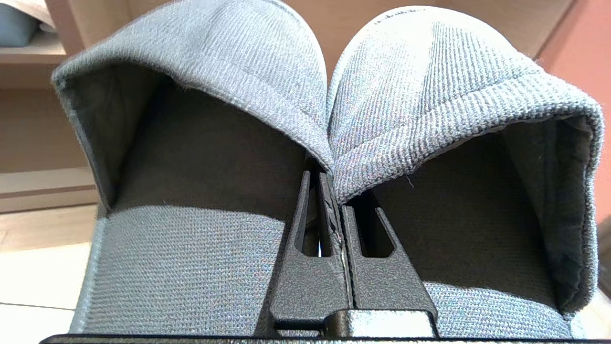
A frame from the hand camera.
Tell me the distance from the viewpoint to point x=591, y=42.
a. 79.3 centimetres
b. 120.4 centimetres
a
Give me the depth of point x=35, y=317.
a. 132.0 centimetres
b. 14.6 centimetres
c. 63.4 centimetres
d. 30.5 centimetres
c
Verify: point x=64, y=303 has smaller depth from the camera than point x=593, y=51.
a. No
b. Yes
b
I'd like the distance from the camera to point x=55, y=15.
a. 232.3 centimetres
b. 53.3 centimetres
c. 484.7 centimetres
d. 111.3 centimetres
b
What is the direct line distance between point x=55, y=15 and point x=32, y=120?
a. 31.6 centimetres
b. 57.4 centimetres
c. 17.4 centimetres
b
